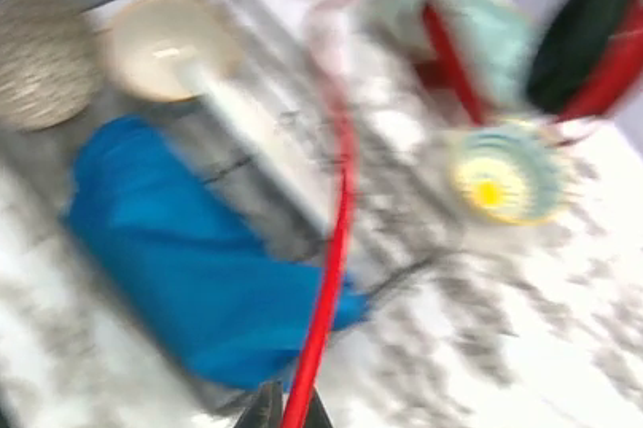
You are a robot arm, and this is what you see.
The headphones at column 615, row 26 sit toward which compass direction, east or west, if this photo was taken with the camera level and looking south? Answer in JSON.
=> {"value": "west"}
If the headphones is the target, which direction of camera turn would correct the aim, right or left? Answer in JSON.
=> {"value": "right"}
